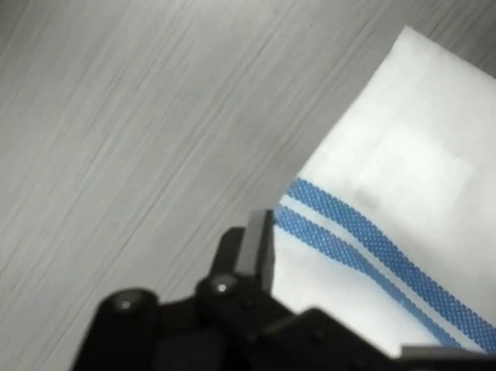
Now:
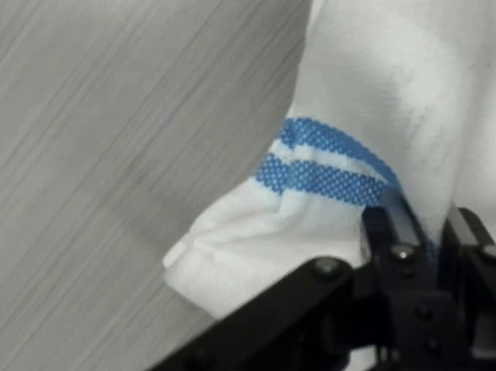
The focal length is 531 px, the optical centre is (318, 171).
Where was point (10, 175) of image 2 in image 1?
[186, 256]
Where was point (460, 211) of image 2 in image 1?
moved
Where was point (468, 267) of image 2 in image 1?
on the gripper
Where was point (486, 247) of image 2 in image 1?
on the gripper
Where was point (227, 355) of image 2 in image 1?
on the gripper
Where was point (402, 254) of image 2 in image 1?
on the gripper
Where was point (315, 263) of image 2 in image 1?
on the gripper
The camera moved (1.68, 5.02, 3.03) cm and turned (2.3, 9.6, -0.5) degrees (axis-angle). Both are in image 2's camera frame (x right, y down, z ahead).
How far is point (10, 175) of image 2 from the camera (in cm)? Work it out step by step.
Match in image 1: (186, 256)
Lens distortion: small
Corrected for the turn = (186, 256) rotated by (-2.3, -9.6, 0.5) degrees = (84, 282)
Parallax in y = 282 - 175 = 107 px
Pixels from centre = 282 - 171 = 111 px
Depth = (focal length * move down - pixels from centre * move ahead) / parallax = (531 * 5.02 - 111 * 3.03) / 107 = (2665.62 - 336.33) / 107 = 2329.29 / 107 = 21.8 cm
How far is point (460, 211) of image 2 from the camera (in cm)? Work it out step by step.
Match in image 1: it moved, so can't triangulate
Depth by eye: about 15.7 cm
